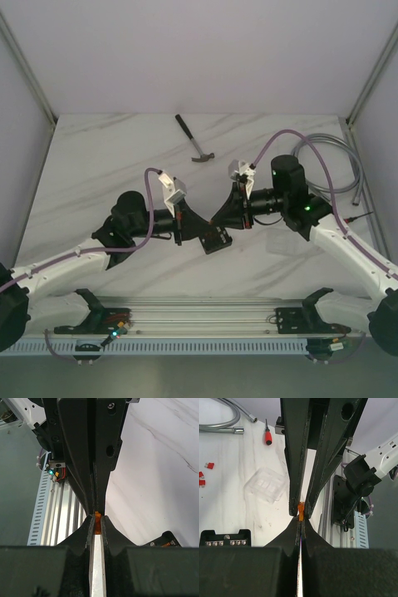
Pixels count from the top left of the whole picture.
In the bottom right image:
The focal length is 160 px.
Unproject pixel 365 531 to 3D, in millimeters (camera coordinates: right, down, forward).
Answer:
(194, 100, 467)

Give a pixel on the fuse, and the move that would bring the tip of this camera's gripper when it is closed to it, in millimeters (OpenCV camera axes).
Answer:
[300, 510], offset (6, -8, -21)

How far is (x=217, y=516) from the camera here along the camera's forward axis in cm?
34.6

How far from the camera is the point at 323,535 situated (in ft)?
1.362

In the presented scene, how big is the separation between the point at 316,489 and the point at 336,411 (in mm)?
55

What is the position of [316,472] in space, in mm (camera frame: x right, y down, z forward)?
(13, -18, 119)

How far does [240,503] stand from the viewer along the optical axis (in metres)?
0.382

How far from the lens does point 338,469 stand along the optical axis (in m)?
0.603

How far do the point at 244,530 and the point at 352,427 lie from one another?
271 mm

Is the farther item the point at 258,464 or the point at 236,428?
the point at 236,428

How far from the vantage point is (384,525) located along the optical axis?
51.9 centimetres

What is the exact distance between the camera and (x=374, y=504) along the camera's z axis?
0.561 meters

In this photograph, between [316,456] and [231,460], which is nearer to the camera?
[316,456]

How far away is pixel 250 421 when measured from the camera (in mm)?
590

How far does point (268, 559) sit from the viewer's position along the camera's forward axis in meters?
0.039

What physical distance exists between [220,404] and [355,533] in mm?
635

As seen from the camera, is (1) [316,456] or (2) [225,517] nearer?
(1) [316,456]

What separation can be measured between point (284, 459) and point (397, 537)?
440 mm
